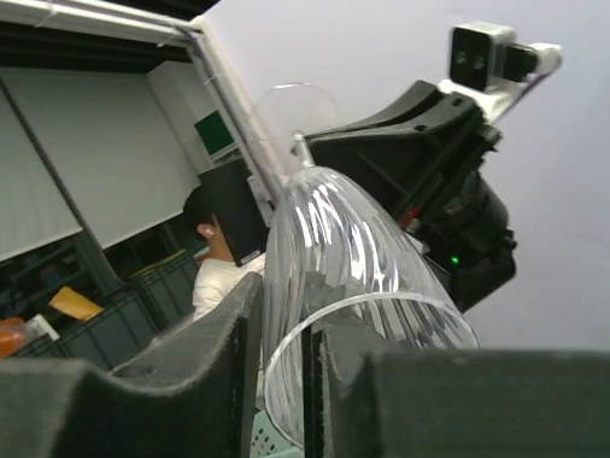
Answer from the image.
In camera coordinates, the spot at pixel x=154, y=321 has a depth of 9 ft.
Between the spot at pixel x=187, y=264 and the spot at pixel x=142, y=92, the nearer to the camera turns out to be the spot at pixel x=187, y=264.
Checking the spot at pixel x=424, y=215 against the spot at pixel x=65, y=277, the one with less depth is the spot at pixel x=424, y=215.
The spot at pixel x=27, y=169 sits 9 ft from the camera.
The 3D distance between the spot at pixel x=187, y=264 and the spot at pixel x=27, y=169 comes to 4 ft.
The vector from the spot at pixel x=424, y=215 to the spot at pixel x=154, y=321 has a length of 9 ft.
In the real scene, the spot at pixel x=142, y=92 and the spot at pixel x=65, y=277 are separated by 6 ft, point to point.
